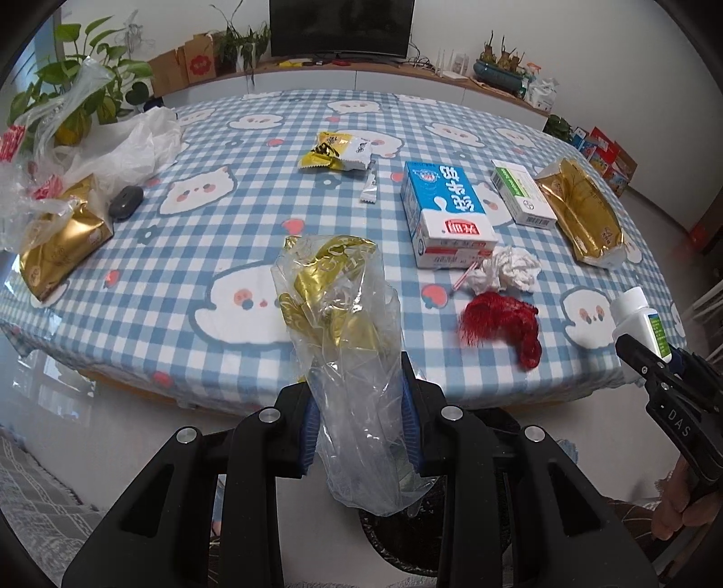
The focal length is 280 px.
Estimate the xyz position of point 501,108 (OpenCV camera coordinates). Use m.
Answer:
(0.794, -1.050, 1.134)

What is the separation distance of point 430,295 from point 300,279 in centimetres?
14.0

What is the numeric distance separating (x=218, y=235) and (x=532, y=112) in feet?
5.73

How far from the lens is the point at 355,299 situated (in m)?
0.11

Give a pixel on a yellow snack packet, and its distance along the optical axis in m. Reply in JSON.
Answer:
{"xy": [337, 152], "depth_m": 0.316}

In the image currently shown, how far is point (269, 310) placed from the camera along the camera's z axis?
0.678 ft

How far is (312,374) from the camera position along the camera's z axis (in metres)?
0.10

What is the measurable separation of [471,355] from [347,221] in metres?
0.17

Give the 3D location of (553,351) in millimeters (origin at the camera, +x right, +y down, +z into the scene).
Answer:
(176, 49, 204)

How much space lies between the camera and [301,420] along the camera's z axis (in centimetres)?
7.9

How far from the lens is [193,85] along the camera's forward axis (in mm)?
977

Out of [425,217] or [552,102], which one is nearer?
[425,217]

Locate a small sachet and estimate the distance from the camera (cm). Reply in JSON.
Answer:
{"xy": [369, 190], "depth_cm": 28.6}

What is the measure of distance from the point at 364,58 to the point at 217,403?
1665mm

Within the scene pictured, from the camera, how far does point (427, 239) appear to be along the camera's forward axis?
207mm

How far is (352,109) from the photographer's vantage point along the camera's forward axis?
422mm

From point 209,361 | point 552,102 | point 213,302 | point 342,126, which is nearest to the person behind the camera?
point 209,361

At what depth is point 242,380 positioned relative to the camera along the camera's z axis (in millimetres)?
177

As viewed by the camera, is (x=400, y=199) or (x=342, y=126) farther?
(x=342, y=126)

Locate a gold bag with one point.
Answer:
[61, 244]
